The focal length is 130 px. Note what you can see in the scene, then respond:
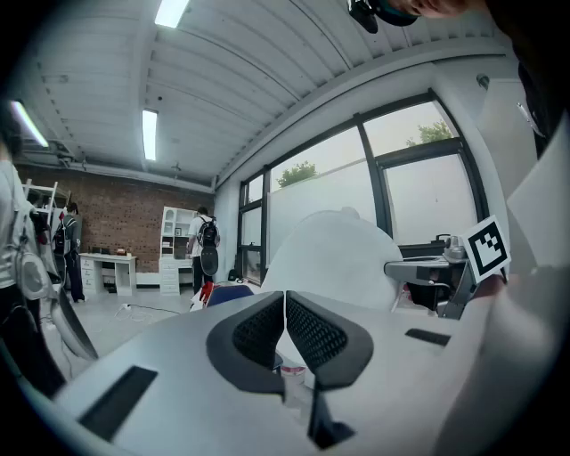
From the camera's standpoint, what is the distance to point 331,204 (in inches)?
62.22

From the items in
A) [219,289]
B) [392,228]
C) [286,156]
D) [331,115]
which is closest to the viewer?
[219,289]

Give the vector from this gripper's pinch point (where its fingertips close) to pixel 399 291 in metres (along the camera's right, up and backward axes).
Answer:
(0.196, -0.064, -0.074)

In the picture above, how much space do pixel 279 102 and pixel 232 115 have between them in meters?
0.695

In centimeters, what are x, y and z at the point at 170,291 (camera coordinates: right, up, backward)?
(-242.0, -140.3, -219.7)

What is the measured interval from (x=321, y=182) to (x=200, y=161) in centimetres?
271.5

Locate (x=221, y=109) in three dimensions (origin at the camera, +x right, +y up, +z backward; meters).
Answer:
(-0.882, 1.629, -1.433)

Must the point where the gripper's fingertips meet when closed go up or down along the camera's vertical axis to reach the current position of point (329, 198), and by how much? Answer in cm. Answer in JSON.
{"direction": "up", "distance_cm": 39.5}

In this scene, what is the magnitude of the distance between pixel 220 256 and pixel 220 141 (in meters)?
2.457

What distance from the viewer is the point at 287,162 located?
2243 mm

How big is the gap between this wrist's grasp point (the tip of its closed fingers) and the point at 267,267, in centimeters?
223.6

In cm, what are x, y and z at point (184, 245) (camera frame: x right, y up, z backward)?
(-248.8, -49.1, -291.2)

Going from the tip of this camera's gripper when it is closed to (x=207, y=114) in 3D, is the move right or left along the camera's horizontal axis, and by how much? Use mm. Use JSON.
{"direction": "left", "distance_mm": 1135}

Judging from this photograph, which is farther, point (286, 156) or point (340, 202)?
point (286, 156)

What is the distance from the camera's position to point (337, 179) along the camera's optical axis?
1536 millimetres

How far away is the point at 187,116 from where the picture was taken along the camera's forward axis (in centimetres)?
141.0

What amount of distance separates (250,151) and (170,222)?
96.89 inches

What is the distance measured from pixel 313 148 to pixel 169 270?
356.4cm

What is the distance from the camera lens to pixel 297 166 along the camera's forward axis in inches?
81.25

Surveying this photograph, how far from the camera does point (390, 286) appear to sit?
0.626 ft

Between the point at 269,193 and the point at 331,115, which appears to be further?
the point at 269,193

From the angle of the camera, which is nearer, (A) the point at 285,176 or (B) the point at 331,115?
(B) the point at 331,115

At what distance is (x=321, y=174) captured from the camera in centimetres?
170.3

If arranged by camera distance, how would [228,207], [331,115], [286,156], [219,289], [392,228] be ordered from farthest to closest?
[228,207] > [286,156] > [331,115] > [392,228] > [219,289]

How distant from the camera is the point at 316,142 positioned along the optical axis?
1771 mm

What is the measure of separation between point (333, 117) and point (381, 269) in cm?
192.9

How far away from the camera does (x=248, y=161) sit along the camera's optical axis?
246.4 centimetres
